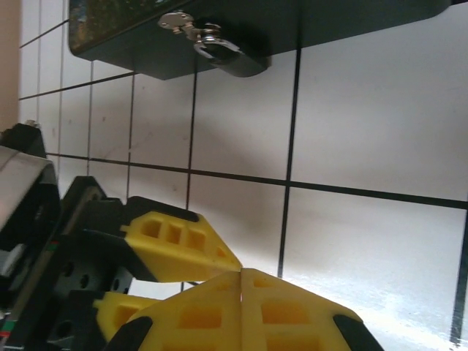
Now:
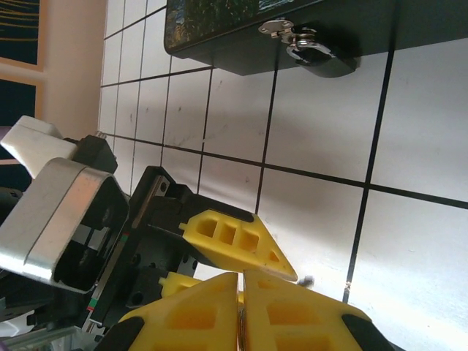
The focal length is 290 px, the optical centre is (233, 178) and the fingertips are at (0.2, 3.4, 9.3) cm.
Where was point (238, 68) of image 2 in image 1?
[157, 72]
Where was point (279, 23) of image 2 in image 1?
[178, 16]
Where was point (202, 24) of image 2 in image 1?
[104, 21]
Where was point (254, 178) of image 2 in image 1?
[181, 185]
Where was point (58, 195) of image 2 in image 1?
out of view
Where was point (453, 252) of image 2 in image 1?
[369, 241]
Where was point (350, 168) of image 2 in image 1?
[271, 167]
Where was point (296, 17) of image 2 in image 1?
[194, 9]
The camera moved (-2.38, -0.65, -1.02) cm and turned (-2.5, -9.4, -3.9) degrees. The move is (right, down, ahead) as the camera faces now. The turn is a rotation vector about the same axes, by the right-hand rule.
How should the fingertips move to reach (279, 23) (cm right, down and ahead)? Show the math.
Match in image 1: (178, 16)
Lens distortion: small
Corrected for the turn = (178, 16) rotated by (2.5, 9.4, 3.9) degrees = (237, 0)
Disparity in x = 237 - 279 = -42 px
Pixels from centre = 237 - 233 = 4 px
Depth = (focal length × move right - pixels from centre × move ahead) / disparity = (290 × (-2.38) - 4 × (-1.02)) / (-42) = (-690.2 - (-4.08)) / (-42) = -686.12 / (-42) = 16.3 cm
Right of the camera = (x - centre x) × depth / focal length = (279 - 233) × 16.3 / 290 = 2.6 cm
Down from the camera = (y - centre y) × depth / focal length = (23 - 178) × 16.3 / 290 = -8.7 cm
Offset = (right, down, depth) - fingertips = (2.6, -8.7, 16.3) - (0.2, 3.4, 9.3) = (2.4, -12.1, 7.0) cm
Between the fingers? no
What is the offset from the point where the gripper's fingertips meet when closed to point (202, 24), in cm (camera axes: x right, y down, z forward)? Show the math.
Match in image 1: (104, 21)
Lens distortion: small
Corrected for the turn = (104, 21) rotated by (2.5, 9.4, 3.9) degrees = (166, 7)
Disparity in x = 166 - 202 = -36 px
Pixels from centre = 166 - 233 = -67 px
Depth = (focal length × move right - pixels from centre × move ahead) / disparity = (290 × (-2.38) - (-67) × (-1.02)) / (-36) = (-690.2 - 68.34) / (-36) = -758.54 / (-36) = 21.1 cm
Right of the camera = (x - centre x) × depth / focal length = (202 - 233) × 21.1 / 290 = -2.3 cm
Down from the camera = (y - centre y) × depth / focal length = (24 - 178) × 21.1 / 290 = -11.2 cm
Offset = (right, down, depth) - fingertips = (-2.3, -11.2, 21.1) - (0.2, 3.4, 9.3) = (-2.5, -14.6, 11.8) cm
Between the fingers? no
